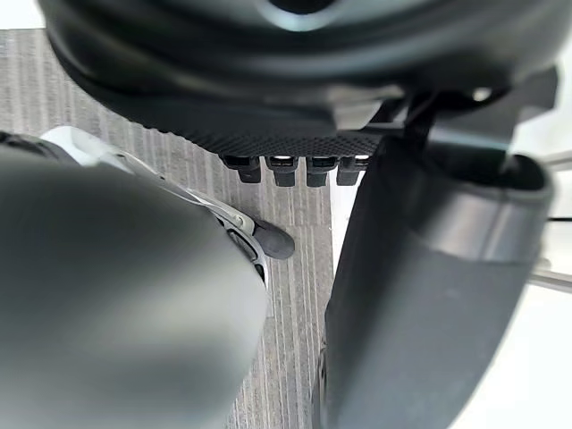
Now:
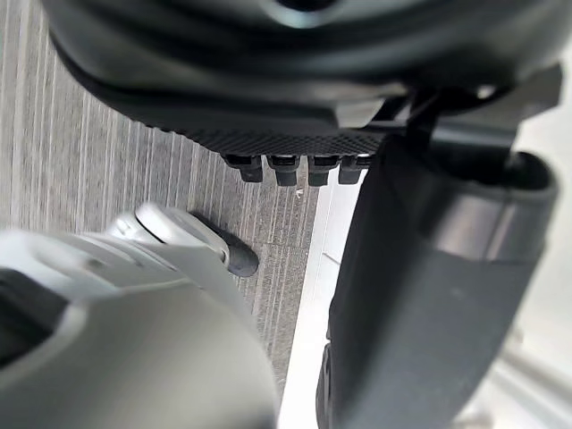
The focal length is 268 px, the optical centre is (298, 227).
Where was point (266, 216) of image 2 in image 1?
[284, 201]
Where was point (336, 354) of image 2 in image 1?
on the gripper
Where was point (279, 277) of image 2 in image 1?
[308, 256]
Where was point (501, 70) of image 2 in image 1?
on the gripper
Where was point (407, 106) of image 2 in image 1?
on the gripper
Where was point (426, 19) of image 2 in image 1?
on the gripper
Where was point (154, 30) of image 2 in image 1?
on the gripper
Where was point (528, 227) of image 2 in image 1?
on the gripper
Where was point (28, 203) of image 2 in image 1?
hidden
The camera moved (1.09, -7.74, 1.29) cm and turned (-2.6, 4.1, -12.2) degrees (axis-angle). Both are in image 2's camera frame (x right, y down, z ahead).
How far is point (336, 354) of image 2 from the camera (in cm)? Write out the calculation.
Same point in image 1: it moves with the camera, so can't triangulate
Depth by eye ≈ 6.6 cm
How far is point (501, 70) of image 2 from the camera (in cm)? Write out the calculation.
Same point in image 1: it moves with the camera, so can't triangulate
Depth by eye ≈ 4.2 cm
